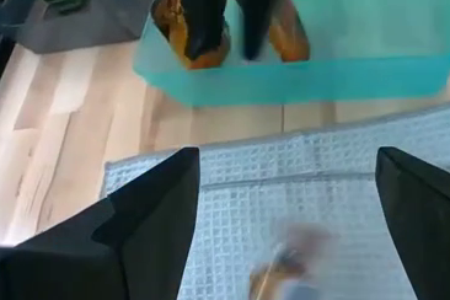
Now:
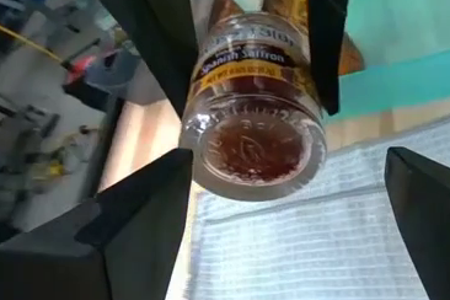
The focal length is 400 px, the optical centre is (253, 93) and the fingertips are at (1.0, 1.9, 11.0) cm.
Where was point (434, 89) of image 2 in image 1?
[379, 88]
